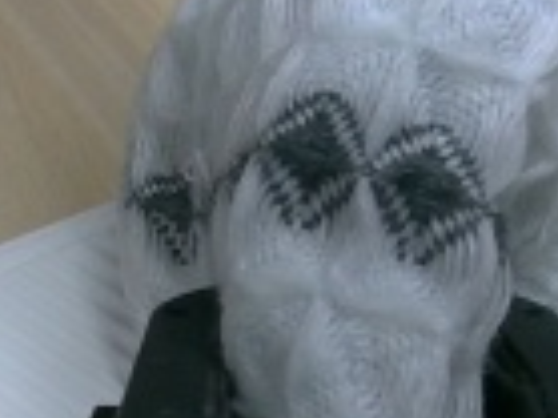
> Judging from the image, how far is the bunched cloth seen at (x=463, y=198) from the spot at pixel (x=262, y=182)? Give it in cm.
Approximately 1.7 centimeters
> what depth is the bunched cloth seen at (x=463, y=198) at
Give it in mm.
Approximately 74 millimeters
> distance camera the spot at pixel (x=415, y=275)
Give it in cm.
Approximately 7.3 centimeters
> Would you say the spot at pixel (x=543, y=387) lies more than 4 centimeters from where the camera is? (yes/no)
Yes
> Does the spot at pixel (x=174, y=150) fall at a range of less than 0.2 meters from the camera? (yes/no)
Yes
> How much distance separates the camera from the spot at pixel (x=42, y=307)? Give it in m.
Approximately 0.131 meters
